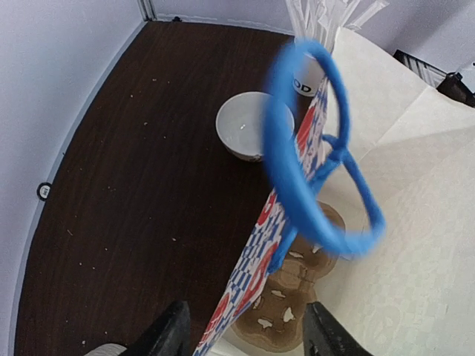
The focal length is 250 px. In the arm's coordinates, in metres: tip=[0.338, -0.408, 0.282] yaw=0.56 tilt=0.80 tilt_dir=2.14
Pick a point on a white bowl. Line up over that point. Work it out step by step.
White bowl: at (240, 116)
Spot straight below the gripper: (249, 289)
Gap right in the image ≈ -0.014 m
Gap up in the image ≈ 0.265 m
Image right, in the arm's axes = (cos(yaw), sin(yaw)) = (cos(0.56), sin(0.56)) = (0.847, 0.531)
Image up, in the arm's axes = (-sin(yaw), cos(yaw)) = (-0.531, 0.847)
Move = gap right * image right + gap up * image up = -0.014 * (0.847, 0.531) + 0.265 * (-0.531, 0.847) = (-0.153, 0.217) m
New position = tip + move = (0.338, -0.408) + (-0.153, 0.217) = (0.185, -0.191) m
Distance to move = sqrt((-0.153)^2 + 0.217^2) = 0.266 m
Lined up to begin with (within 0.02 m)? 0.266 >= 0.02, so no
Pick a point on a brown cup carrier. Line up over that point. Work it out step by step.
Brown cup carrier: at (269, 325)
Spot straight below the gripper: (249, 289)
Gap right in the image ≈ 0.029 m
Gap up in the image ≈ -0.054 m
Image right, in the arm's axes = (cos(yaw), sin(yaw)) = (cos(0.56), sin(0.56)) = (0.847, 0.531)
Image up, in the arm's axes = (-sin(yaw), cos(yaw)) = (-0.531, 0.847)
Move = gap right * image right + gap up * image up = 0.029 * (0.847, 0.531) + (-0.054) * (-0.531, 0.847) = (0.053, -0.030) m
New position = tip + move = (0.338, -0.408) + (0.053, -0.030) = (0.391, -0.438) m
Distance to move = sqrt(0.053^2 + (-0.030)^2) = 0.061 m
Lined up to begin with (within 0.02 m)? 0.061 >= 0.02, so no
